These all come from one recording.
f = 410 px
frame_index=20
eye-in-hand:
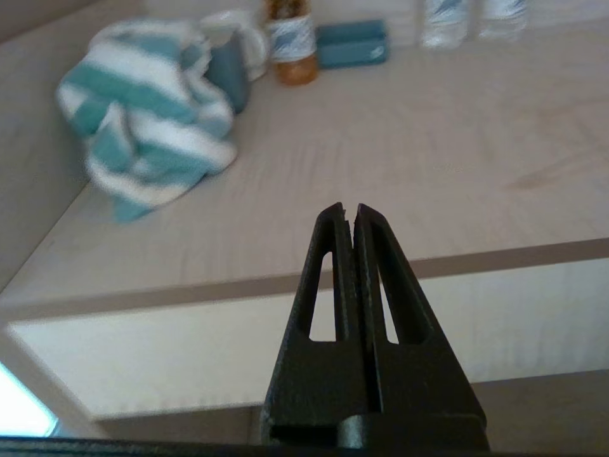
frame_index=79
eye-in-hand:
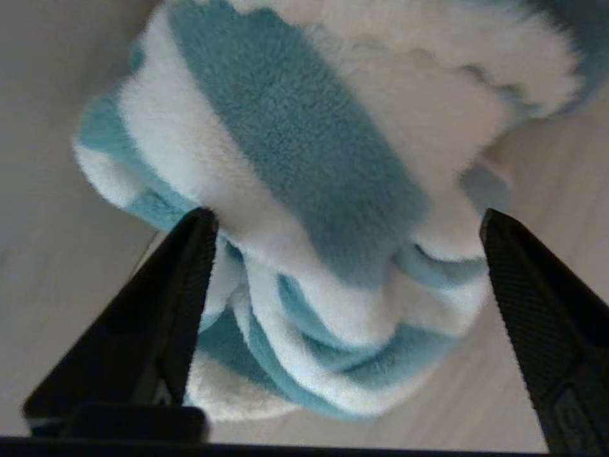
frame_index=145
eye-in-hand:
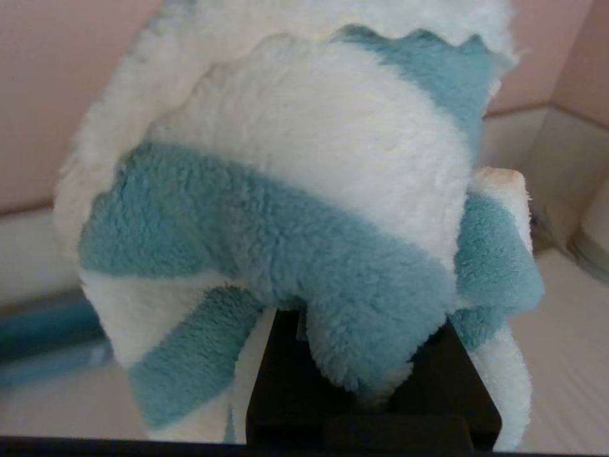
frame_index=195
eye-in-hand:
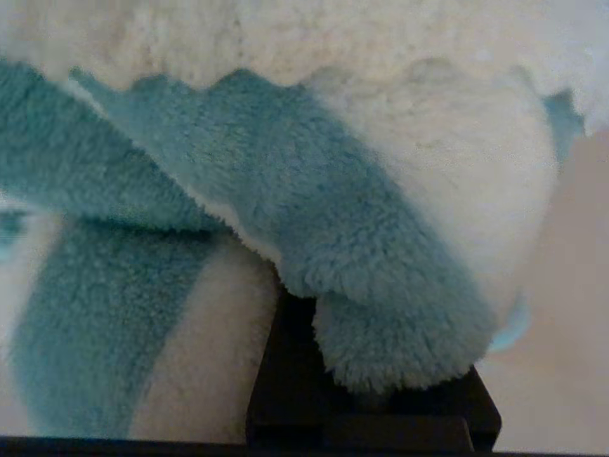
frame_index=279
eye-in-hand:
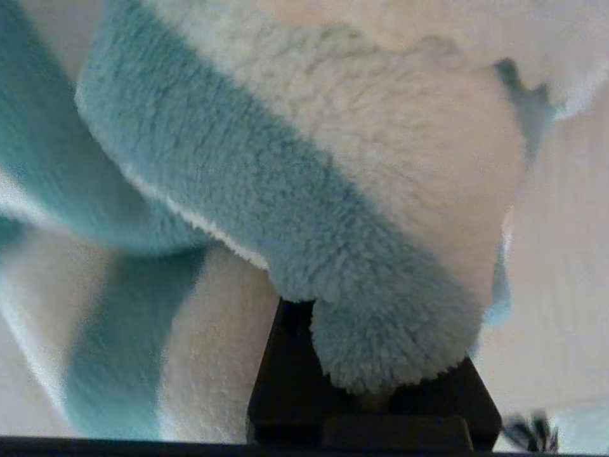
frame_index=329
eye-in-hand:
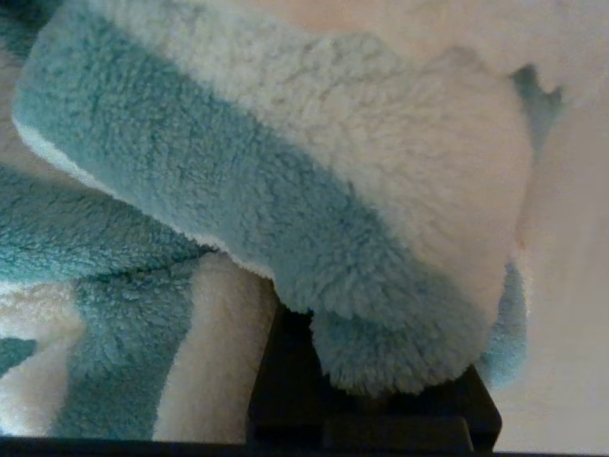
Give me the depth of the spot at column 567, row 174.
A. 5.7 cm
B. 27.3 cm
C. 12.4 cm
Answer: C. 12.4 cm
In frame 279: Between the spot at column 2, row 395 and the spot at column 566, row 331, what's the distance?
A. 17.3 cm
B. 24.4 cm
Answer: B. 24.4 cm
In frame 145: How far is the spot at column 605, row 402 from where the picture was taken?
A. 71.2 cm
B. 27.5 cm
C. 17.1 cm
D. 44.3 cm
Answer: D. 44.3 cm
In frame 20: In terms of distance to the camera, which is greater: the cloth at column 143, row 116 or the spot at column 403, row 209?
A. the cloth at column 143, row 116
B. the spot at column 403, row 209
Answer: A. the cloth at column 143, row 116
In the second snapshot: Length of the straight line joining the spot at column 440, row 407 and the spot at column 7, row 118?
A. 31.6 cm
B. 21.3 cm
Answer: B. 21.3 cm
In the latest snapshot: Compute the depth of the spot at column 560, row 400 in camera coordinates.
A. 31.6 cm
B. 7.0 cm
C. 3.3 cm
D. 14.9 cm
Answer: D. 14.9 cm
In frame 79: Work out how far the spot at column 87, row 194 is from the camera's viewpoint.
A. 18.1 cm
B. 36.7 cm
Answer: A. 18.1 cm
